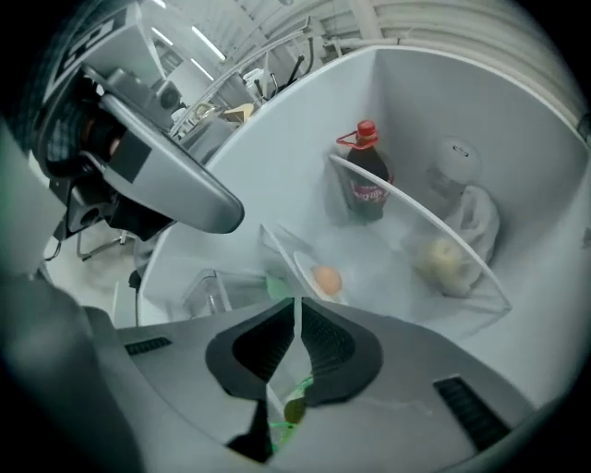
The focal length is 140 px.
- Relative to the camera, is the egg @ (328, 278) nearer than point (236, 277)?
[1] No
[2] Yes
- [2] Yes
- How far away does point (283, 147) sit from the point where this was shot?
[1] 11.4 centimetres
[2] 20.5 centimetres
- [2] 20.5 centimetres
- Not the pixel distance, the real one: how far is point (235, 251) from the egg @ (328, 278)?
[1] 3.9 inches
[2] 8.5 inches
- [2] 8.5 inches
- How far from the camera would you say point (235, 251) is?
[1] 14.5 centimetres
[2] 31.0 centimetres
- [2] 31.0 centimetres
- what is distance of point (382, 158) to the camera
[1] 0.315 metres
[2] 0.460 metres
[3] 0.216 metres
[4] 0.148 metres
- [3] 0.216 metres
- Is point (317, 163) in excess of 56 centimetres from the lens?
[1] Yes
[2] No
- [2] No
